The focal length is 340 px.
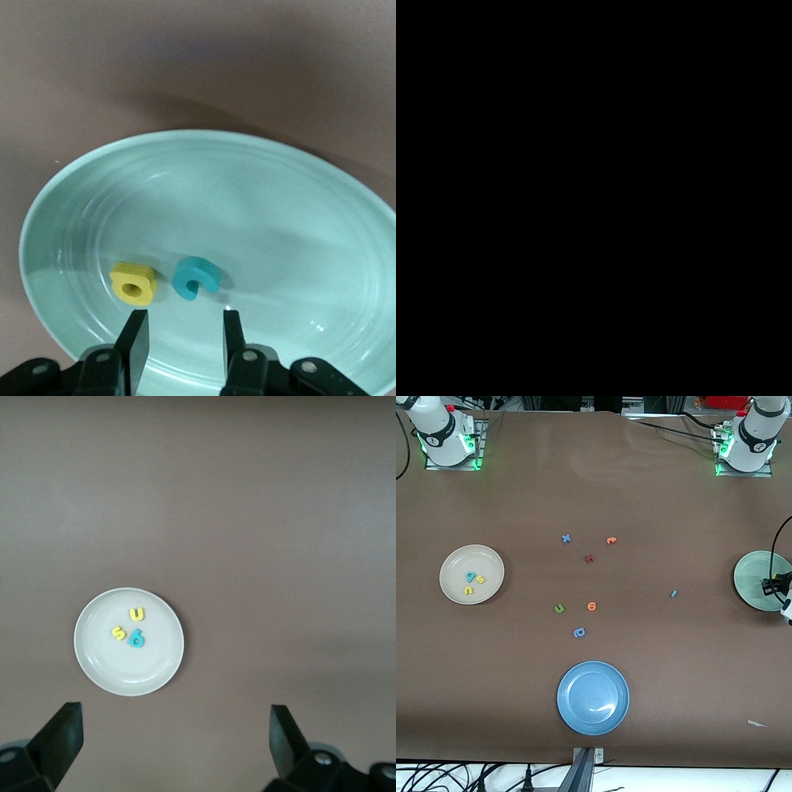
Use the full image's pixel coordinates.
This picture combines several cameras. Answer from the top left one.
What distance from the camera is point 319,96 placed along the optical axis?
0.416 feet

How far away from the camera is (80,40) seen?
133 millimetres

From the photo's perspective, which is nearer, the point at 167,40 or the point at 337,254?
the point at 167,40

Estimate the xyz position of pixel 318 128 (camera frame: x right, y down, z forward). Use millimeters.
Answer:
(48, -28, 133)

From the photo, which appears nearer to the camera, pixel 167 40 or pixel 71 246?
pixel 167 40

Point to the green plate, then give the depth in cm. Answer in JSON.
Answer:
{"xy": [288, 225], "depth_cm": 15.4}

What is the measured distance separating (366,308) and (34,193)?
18.2cm

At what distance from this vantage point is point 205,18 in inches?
4.75

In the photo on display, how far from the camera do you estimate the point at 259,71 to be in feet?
0.415

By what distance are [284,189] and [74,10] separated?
109 millimetres

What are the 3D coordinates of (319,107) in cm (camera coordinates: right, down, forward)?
(4.7, -3.5, 12.9)

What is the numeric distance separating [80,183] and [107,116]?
1.27 inches

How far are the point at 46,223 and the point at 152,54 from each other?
92 mm

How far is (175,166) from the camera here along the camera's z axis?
14.8 cm

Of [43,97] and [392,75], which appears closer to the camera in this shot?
[392,75]

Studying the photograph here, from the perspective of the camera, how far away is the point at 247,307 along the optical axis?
18.7cm

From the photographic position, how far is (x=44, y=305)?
186 millimetres

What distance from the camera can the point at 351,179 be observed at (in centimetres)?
11.8
